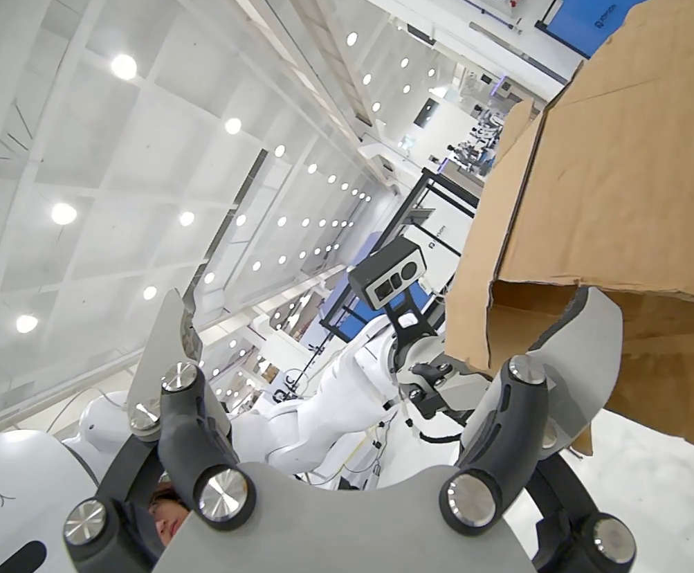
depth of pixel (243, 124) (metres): 4.40
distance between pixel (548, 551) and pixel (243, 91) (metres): 4.99
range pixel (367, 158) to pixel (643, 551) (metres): 6.54
